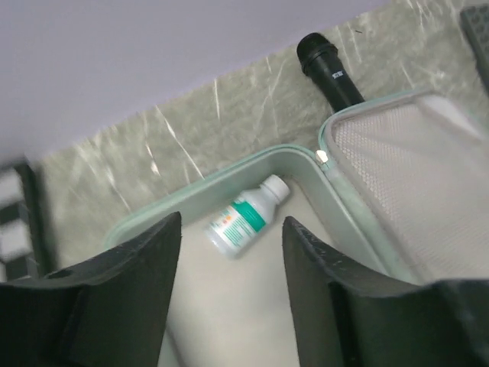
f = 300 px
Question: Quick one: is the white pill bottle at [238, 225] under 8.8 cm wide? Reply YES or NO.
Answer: YES

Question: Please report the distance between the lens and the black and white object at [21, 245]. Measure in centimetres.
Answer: ~35.1 cm

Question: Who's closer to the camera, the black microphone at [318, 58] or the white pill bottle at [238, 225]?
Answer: the white pill bottle

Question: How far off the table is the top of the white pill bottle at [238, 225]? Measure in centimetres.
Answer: ~4.9 cm

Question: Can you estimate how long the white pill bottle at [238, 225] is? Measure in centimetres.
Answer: ~9.6 cm

